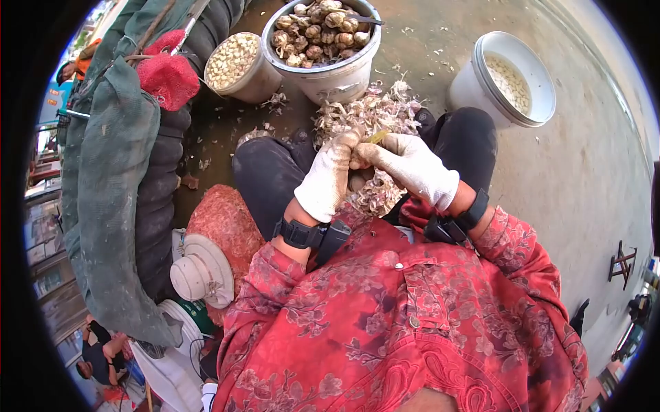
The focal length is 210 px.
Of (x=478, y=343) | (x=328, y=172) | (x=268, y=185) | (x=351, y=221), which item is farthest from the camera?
(x=351, y=221)

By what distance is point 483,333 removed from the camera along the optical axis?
5.57 inches

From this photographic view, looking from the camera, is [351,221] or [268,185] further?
[351,221]

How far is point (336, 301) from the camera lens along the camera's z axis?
0.695ft

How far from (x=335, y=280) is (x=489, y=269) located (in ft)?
0.706

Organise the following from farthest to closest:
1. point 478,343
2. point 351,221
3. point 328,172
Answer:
point 351,221 → point 328,172 → point 478,343

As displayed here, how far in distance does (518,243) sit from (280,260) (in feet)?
1.097

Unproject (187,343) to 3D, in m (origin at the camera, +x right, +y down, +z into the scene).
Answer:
(-0.678, 0.571, 0.566)

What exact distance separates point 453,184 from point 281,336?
0.262m

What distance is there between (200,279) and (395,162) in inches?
27.39

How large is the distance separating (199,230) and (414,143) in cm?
75.7

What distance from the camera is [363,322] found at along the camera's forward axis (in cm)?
18.2

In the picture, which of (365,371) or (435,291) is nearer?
(365,371)

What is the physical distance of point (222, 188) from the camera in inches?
29.91

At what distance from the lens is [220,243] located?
0.648 meters

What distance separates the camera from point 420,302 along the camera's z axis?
0.587 ft

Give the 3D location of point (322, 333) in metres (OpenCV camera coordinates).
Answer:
(-0.024, 0.127, 0.189)

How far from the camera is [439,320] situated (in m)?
0.161

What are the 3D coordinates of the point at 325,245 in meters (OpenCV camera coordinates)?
(-0.030, 0.052, 0.299)

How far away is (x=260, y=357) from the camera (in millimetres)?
153

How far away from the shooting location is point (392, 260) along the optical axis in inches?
10.20

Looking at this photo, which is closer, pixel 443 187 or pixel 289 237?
pixel 443 187

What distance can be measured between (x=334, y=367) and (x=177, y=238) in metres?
1.134
